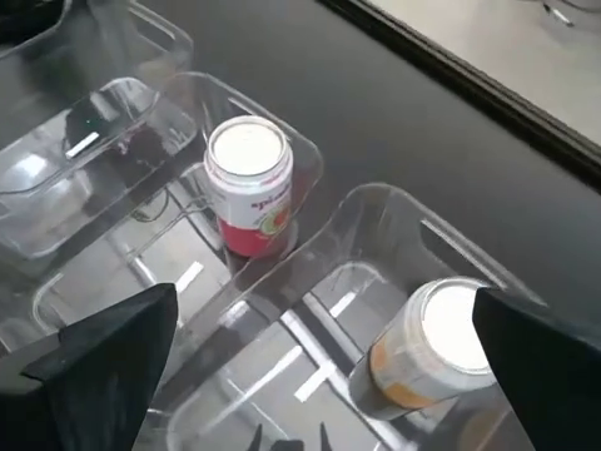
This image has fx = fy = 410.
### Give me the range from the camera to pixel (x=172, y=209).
15.9 inches

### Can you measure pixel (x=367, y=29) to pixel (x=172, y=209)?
14.6 inches

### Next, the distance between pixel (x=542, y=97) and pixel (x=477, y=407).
76.3 inches

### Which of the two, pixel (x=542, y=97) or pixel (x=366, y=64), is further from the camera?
pixel (x=542, y=97)

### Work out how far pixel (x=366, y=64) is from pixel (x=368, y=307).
12.7 inches

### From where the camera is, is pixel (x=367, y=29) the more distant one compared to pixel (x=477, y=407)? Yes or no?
yes

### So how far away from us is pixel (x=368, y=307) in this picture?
14.3 inches

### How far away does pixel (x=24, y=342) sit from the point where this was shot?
13.1 inches

